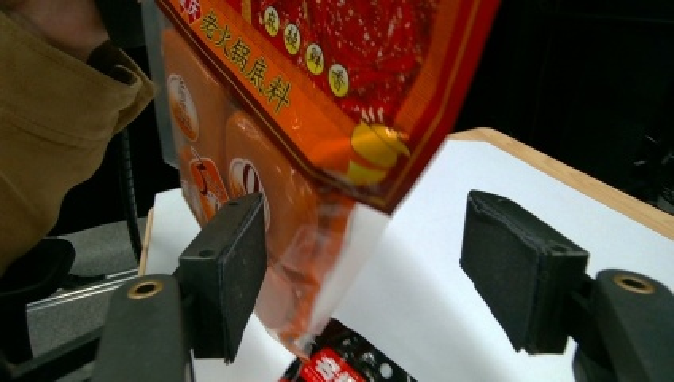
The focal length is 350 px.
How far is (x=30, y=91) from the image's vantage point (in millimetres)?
235

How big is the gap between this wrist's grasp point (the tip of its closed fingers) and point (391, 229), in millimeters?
279

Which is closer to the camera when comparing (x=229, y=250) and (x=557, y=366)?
(x=229, y=250)

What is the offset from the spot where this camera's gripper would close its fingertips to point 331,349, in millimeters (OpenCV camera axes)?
(-12, 108, 138)

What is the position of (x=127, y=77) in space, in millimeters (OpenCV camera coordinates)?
(-169, -92, 278)

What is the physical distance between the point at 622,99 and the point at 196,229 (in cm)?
153.3

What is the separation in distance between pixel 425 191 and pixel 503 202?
36.0cm

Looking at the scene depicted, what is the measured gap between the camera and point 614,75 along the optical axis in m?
1.231

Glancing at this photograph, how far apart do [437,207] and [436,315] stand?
0.158 m

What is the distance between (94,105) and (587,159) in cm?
168.5

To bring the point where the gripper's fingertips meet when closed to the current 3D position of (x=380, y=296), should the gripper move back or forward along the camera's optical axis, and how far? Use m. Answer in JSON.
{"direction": "forward", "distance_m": 0.196}

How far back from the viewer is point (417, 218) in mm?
398

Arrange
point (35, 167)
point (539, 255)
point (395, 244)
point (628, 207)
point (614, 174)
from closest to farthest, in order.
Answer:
point (539, 255) → point (35, 167) → point (395, 244) → point (628, 207) → point (614, 174)

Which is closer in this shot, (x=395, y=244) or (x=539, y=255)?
(x=539, y=255)

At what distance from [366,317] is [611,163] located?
1536 millimetres

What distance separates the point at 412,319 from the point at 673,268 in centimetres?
25.0

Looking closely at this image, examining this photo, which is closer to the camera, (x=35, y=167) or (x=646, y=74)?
(x=35, y=167)

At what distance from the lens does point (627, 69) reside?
1203 millimetres

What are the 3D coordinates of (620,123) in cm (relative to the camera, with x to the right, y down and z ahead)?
(107.8, -25.6, 130.0)

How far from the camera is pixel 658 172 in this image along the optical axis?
1.456 meters

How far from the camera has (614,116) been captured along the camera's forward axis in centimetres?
130.2

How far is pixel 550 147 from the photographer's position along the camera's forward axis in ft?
4.822

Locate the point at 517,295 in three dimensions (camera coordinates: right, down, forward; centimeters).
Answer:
(4.2, 2.4, 7.9)

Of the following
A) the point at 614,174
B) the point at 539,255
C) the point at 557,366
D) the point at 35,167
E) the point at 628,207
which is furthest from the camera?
the point at 614,174

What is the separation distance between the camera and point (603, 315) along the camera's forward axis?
0.061 metres

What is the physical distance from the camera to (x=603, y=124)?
52.54 inches

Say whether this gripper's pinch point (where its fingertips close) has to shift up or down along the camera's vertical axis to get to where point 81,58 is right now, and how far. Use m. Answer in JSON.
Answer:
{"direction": "up", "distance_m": 0.100}
